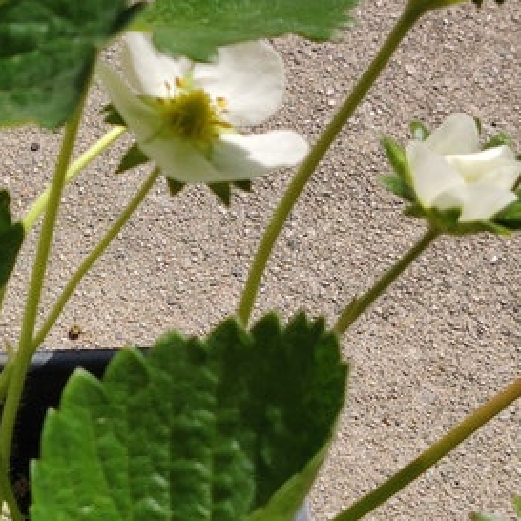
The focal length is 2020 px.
Estimate depth: the white flower at pixel x=203, y=109. Measure in inches. Leave out the unit.

11.4

In this picture, how far from the camera is the broad green leaf at pixel x=182, y=478, in inches? Leave out the unit.

10.4

